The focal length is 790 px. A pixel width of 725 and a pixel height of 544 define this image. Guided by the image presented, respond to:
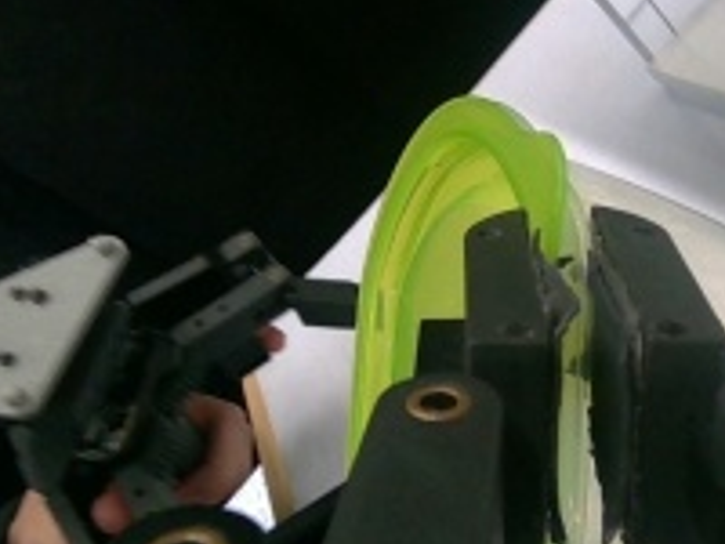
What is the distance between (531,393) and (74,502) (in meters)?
0.246

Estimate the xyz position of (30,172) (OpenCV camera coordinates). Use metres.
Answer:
(-0.436, -0.136, 1.133)

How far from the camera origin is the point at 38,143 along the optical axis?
112.3 cm

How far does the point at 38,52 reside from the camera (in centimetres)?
108.2

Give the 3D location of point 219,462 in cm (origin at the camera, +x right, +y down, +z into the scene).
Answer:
(-5.6, 7.7, 34.0)

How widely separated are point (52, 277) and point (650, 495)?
0.241 meters

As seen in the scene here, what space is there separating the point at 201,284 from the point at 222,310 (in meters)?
0.024

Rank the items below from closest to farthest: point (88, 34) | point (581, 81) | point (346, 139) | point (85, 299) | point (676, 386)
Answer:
1. point (676, 386)
2. point (85, 299)
3. point (581, 81)
4. point (88, 34)
5. point (346, 139)

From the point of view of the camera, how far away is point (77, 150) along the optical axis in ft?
3.743

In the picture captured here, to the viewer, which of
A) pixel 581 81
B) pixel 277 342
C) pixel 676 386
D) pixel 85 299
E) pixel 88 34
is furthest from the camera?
pixel 88 34

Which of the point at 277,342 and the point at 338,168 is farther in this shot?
the point at 338,168

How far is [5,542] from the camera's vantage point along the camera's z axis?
35.6 cm

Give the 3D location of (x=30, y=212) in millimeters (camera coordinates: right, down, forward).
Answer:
(-442, -84, 1152)

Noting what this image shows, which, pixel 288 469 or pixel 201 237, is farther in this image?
pixel 201 237

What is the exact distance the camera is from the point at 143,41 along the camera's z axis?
43.97 inches

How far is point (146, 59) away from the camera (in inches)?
44.31

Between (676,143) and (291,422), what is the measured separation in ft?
0.806

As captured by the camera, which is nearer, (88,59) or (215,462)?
(215,462)

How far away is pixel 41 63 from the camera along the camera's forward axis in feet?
3.568

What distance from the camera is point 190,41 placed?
44.63 inches

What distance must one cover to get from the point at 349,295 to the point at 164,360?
0.235ft

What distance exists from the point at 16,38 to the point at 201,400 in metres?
0.877

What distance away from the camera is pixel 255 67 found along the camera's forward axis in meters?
1.172
